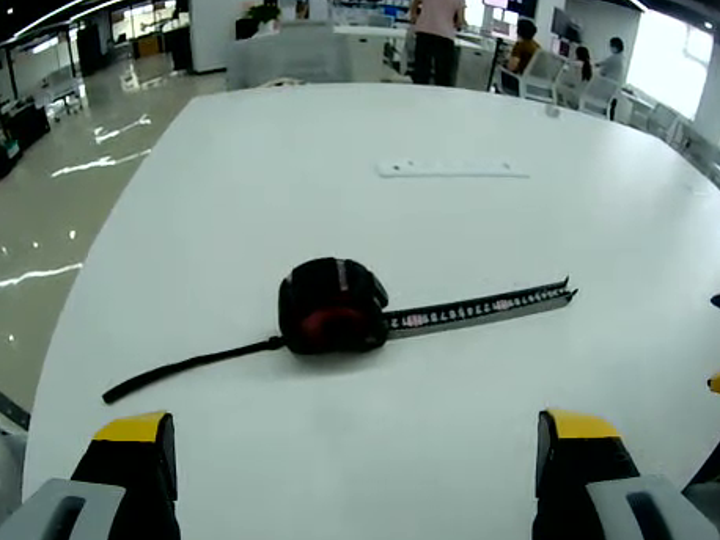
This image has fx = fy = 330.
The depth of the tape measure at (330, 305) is 240 mm.
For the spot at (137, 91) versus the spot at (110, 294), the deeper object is the spot at (137, 91).
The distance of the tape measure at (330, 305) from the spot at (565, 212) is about 455 mm.
